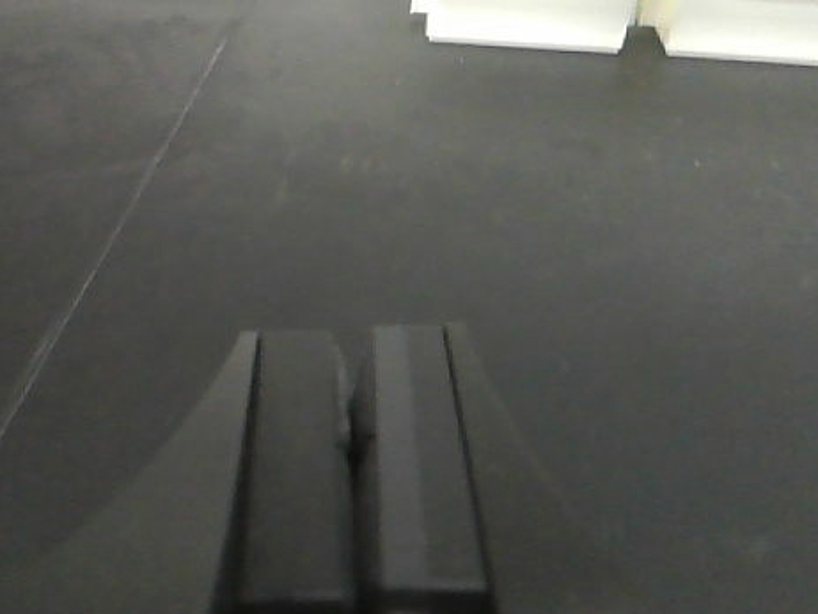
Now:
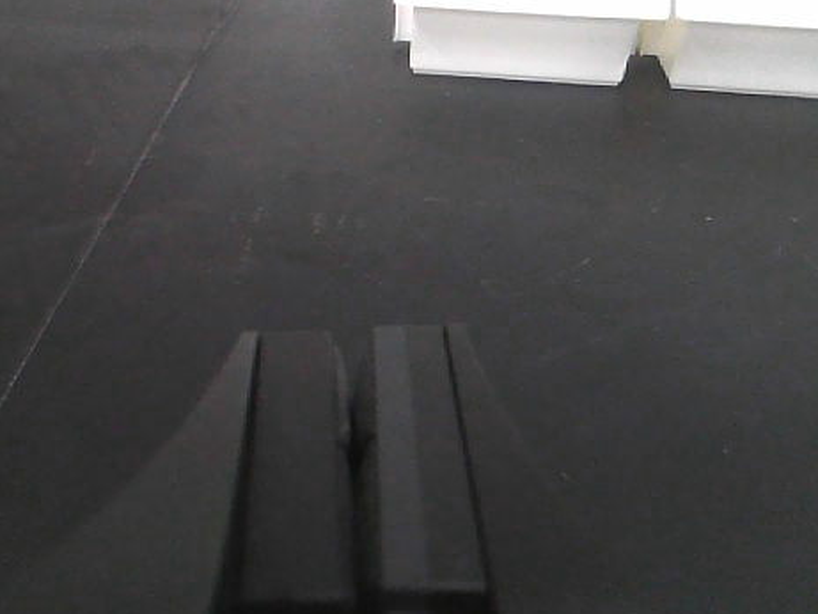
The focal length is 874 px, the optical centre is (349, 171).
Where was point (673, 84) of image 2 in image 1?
[668, 51]
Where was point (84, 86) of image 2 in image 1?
[129, 49]
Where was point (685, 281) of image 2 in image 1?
[674, 214]
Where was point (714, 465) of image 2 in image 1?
[692, 356]
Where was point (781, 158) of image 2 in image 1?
[766, 115]
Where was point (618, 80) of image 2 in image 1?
[617, 48]
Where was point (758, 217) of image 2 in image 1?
[742, 163]
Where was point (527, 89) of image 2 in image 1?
[535, 55]
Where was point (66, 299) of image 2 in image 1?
[126, 222]
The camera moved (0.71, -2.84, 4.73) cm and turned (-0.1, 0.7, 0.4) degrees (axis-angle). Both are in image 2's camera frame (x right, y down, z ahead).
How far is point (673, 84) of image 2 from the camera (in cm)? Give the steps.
Same point in image 1: (668, 51)
Lens distortion: small
Without the rotation = (668, 51) rotated by (0.1, -0.7, -0.4) degrees = (655, 48)
Disparity in y = 48 - 84 = -36 px
Pixels from centre = 48 - 171 = -123 px
Depth = (focal length · move down - pixels from centre · move ahead) / disparity = (874 · (-2.84) - (-123) · 4.73) / (-36) = (-2482.16 - (-581.79)) / (-36) = -1900.37 / (-36) = 52.8 cm
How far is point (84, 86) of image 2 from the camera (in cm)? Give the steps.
Same point in image 1: (129, 49)
Lens distortion: small
Without the rotation = (129, 49) rotated by (0.1, -0.7, -0.4) degrees = (117, 49)
Disparity in y = 49 - 86 = -37 px
Pixels from centre = 49 - 171 = -122 px
Depth = (focal length · move down - pixels from centre · move ahead) / disparity = (874 · (-2.84) - (-122) · 4.73) / (-37) = (-2482.16 - (-577.06)) / (-37) = -1905.1 / (-37) = 51.5 cm
